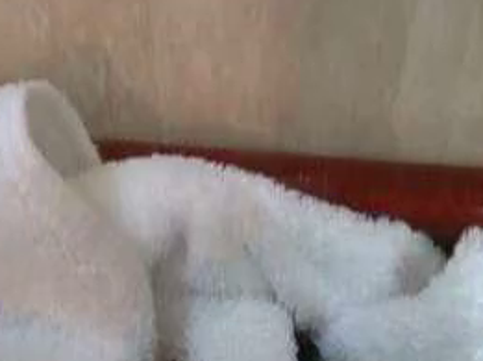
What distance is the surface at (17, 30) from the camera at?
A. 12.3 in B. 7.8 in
B
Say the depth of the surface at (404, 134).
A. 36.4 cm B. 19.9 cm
B
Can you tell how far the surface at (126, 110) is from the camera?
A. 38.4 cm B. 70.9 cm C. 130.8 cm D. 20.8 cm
D
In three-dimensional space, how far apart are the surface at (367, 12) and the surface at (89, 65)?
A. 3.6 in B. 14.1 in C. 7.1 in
A
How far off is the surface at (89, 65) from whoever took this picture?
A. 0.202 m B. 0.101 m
A
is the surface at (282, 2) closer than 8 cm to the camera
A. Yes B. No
B
